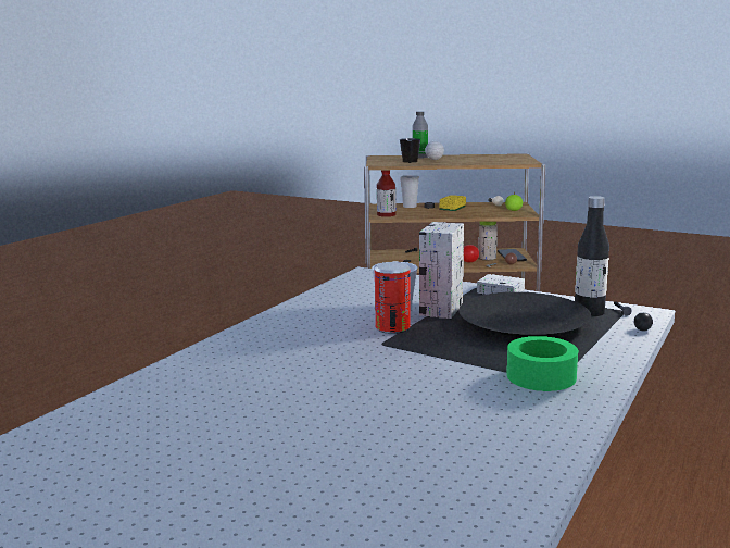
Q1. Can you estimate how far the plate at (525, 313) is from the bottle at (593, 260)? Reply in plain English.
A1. Just about 0.17 m.

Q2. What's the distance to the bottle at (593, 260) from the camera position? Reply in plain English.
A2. 1.44 m, roughly.

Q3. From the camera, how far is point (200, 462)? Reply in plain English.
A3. The depth is 0.98 m.

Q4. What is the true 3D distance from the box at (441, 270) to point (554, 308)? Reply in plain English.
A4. Looks like 0.24 m.

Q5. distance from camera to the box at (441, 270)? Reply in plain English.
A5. 1.46 m.

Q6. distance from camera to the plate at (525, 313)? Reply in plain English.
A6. The depth is 1.48 m.

